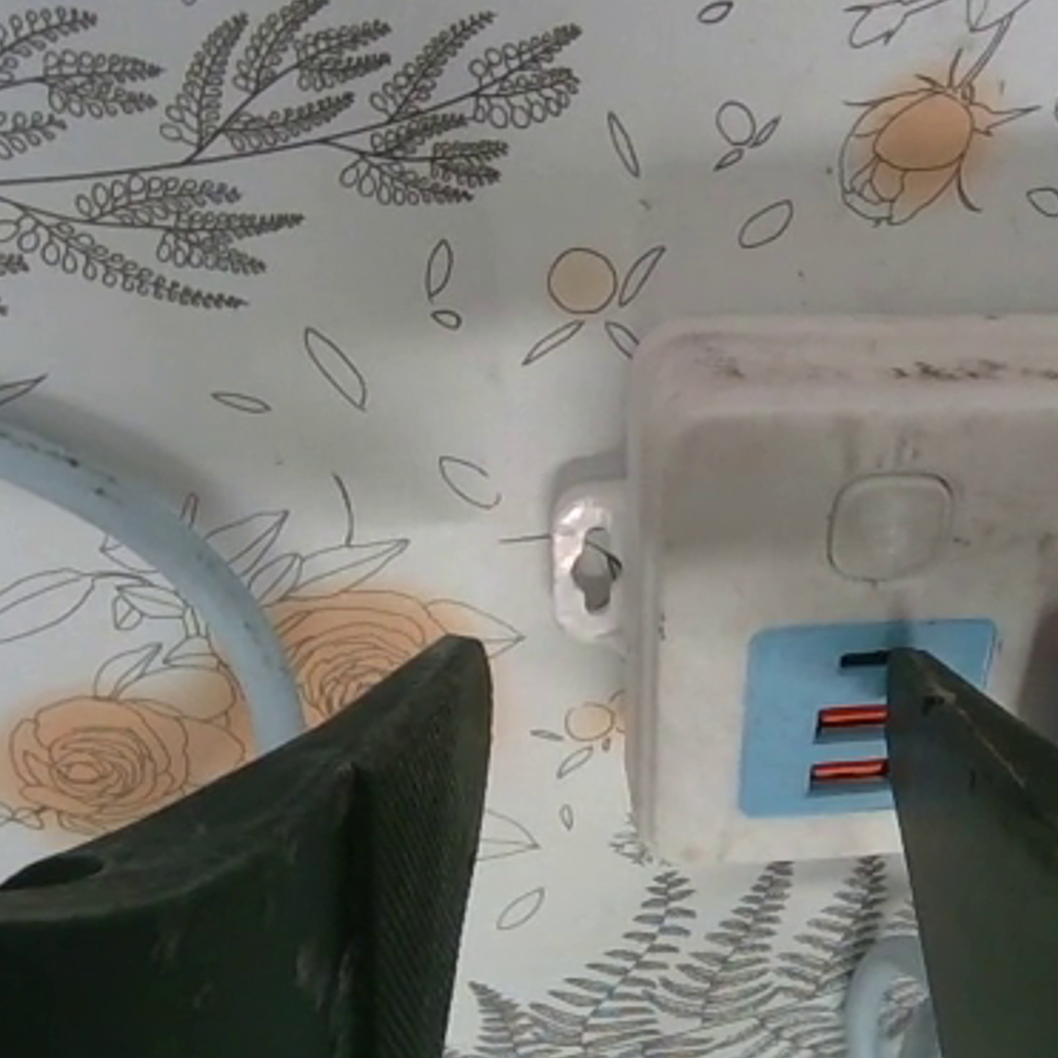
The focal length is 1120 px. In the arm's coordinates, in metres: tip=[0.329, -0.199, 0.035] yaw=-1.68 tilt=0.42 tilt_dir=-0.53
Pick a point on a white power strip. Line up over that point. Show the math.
White power strip: at (885, 471)
Where the gripper would land: (682, 664)
Gap right in the image ≈ 0.024 m
Gap up in the image ≈ 0.028 m
Image right, in the arm's axes = (cos(yaw), sin(yaw)) = (cos(-1.68), sin(-1.68)) = (-0.109, -0.994)
Image up, in the arm's axes = (-sin(yaw), cos(yaw)) = (0.994, -0.109)
Move = gap right × image right + gap up × image up = 0.024 × (-0.109, -0.994) + 0.028 × (0.994, -0.109) = (0.025, -0.027) m
New position = tip + move = (0.329, -0.199) + (0.025, -0.027) = (0.354, -0.226) m
Distance to move = √(0.025² + (-0.027)²) = 0.037 m
Already lined up (within 0.02 m)? 0.037 ≥ 0.02, so no
